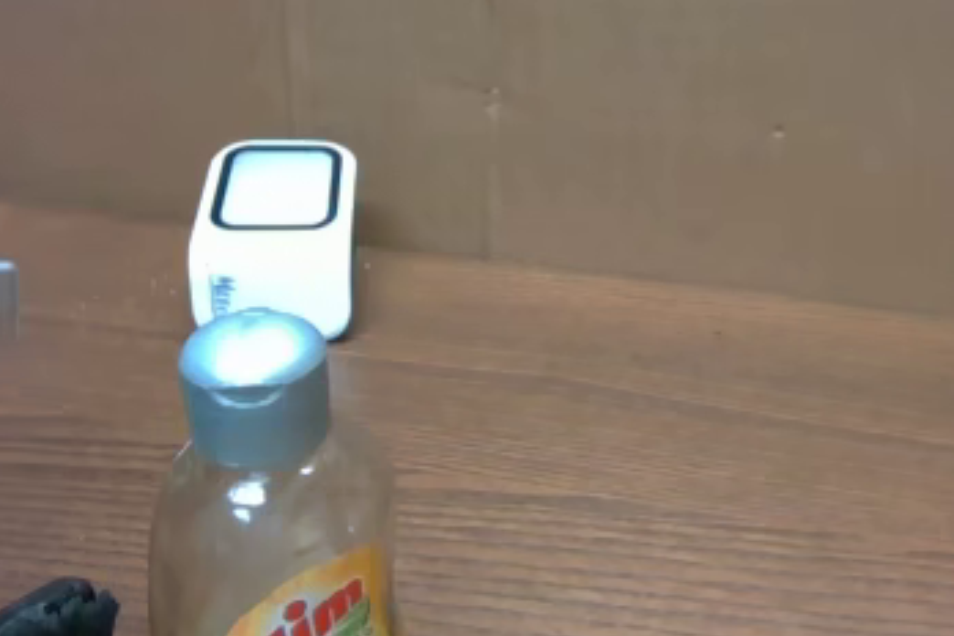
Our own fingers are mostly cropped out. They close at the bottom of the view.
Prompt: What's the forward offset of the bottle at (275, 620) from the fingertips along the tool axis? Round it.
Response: Approximately 8 cm

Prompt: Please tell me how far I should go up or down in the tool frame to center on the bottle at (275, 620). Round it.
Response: 8 cm down

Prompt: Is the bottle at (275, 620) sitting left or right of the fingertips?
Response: Left

